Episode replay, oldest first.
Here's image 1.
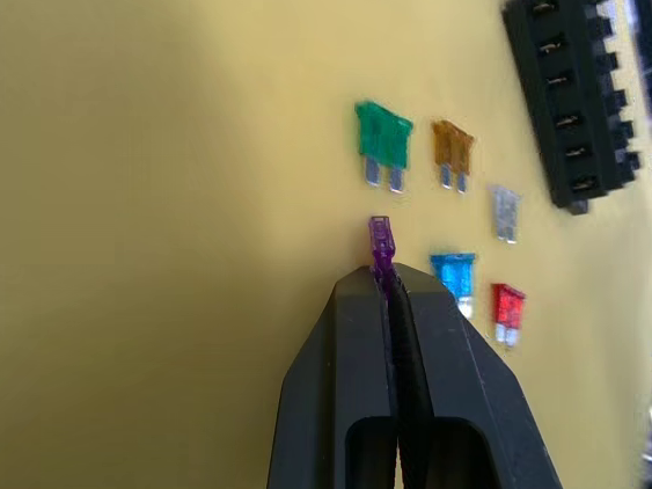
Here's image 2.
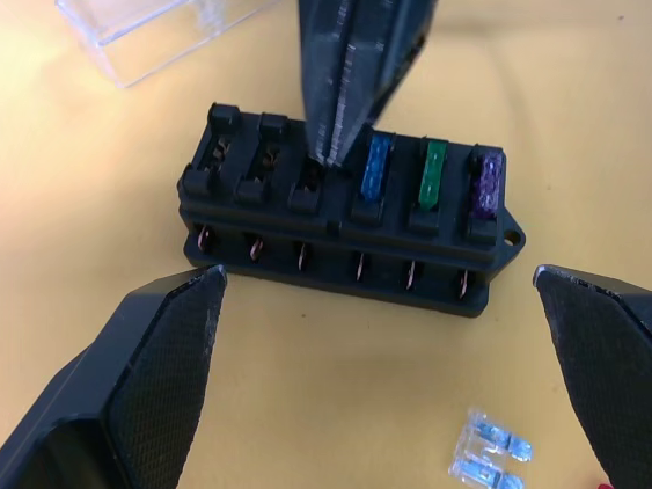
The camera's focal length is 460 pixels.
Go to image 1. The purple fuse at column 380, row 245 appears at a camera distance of 10.1 cm.
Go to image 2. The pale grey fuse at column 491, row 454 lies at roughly 11.7 cm from the camera.
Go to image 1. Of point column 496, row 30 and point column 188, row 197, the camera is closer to point column 188, row 197.
